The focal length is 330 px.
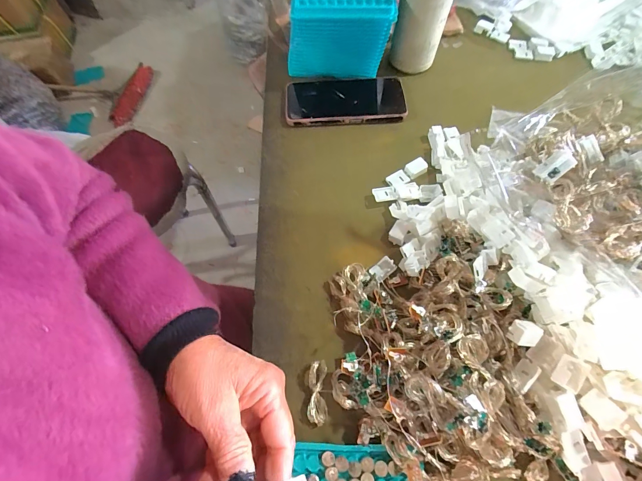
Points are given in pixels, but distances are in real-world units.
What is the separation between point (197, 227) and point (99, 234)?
3.270ft

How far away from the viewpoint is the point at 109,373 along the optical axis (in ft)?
0.671

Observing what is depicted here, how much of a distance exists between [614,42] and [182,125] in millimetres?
1384

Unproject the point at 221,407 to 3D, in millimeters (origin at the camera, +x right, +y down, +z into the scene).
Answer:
(-67, 112, 219)

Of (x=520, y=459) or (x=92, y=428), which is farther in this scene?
(x=520, y=459)

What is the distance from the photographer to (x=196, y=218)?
1.214 metres

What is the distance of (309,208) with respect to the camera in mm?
394

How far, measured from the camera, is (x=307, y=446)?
28.5cm

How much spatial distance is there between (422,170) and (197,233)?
3.384 ft

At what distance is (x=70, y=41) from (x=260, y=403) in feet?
6.320

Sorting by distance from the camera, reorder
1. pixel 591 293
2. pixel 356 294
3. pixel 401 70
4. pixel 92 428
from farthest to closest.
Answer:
pixel 401 70, pixel 356 294, pixel 591 293, pixel 92 428

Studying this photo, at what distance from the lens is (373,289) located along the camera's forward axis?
342 millimetres

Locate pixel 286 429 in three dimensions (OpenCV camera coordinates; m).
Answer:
(-0.025, 0.137, 0.235)

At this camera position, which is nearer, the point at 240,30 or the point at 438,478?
the point at 438,478

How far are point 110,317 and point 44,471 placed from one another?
0.102 metres

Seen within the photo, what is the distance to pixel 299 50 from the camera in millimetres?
446

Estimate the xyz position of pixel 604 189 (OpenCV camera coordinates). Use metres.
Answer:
(0.238, -0.043, 0.273)

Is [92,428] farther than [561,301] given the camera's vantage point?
No

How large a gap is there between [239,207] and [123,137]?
0.534m

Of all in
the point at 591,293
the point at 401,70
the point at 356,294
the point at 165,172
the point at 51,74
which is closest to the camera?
the point at 591,293

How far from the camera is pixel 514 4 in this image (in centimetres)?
51.4

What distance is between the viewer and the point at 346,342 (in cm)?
32.8

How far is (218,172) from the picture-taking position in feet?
4.228
